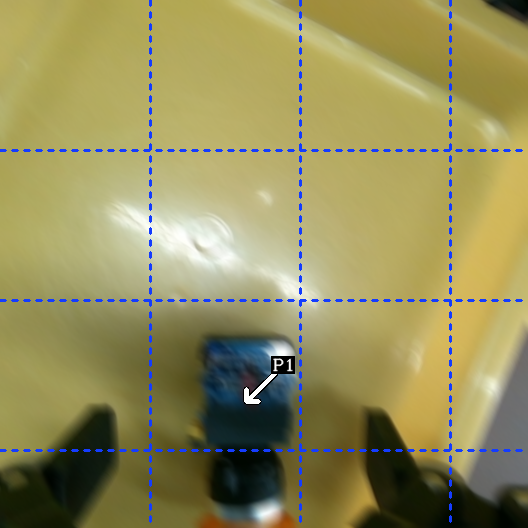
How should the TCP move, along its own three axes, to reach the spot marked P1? 0.2 cm to the right; 0.9 cm up; 0.2 cm back
